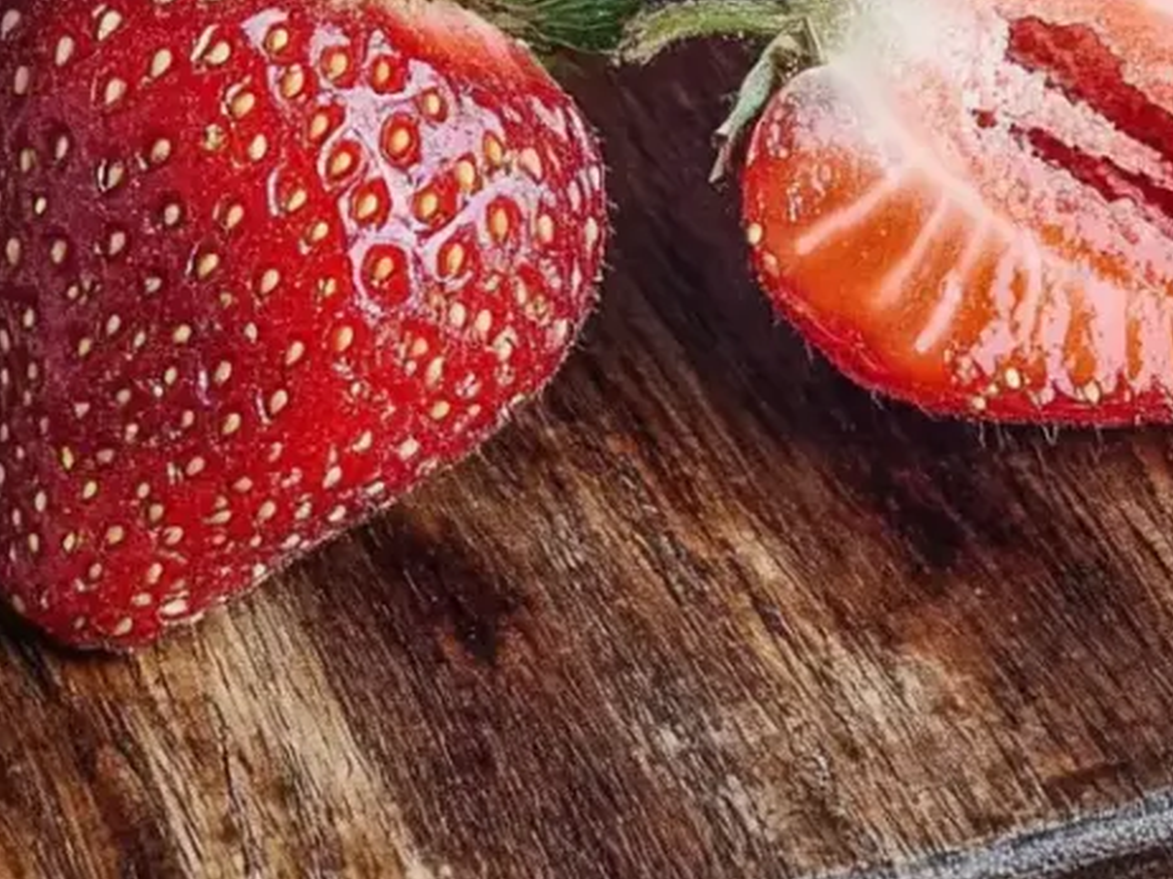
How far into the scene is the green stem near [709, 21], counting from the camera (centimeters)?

32.6cm

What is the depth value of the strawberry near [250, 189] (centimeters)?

30.8cm

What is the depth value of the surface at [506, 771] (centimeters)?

31.5cm

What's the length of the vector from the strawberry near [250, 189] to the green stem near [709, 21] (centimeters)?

3.2cm

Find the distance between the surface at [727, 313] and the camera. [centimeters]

34.7cm

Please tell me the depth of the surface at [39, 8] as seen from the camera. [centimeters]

31.5cm

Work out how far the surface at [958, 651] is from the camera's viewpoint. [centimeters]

32.3cm

